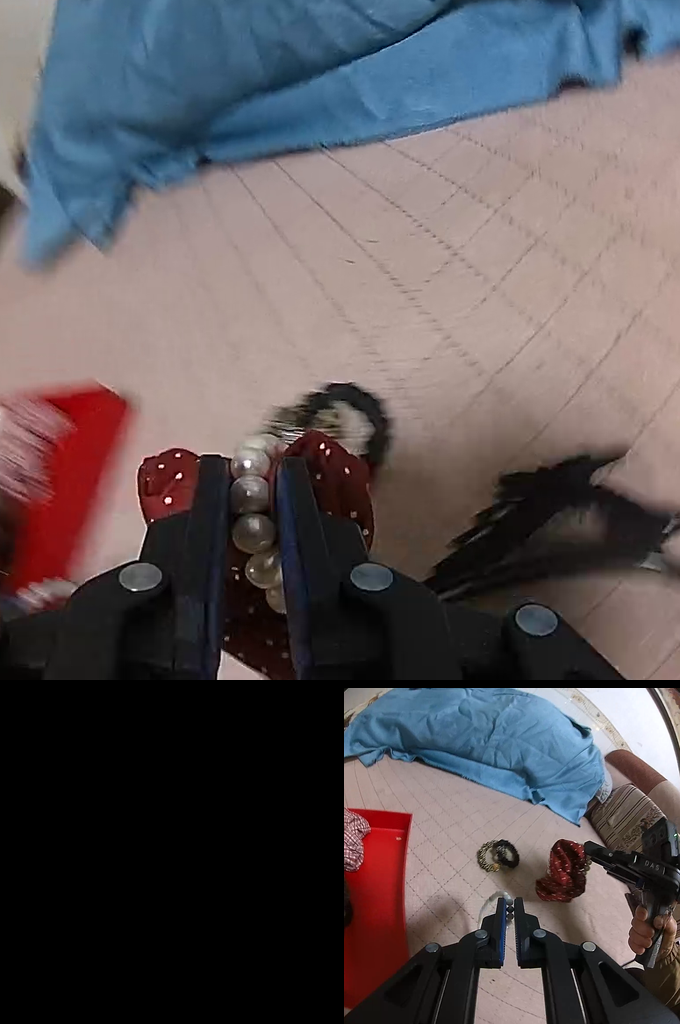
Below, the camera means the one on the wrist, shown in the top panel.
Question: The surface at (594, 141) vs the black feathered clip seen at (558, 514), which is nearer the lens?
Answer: the black feathered clip seen at (558, 514)

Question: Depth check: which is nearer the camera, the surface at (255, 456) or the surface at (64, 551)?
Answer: the surface at (255, 456)

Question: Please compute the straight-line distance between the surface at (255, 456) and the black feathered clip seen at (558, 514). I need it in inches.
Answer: around 3.9 inches

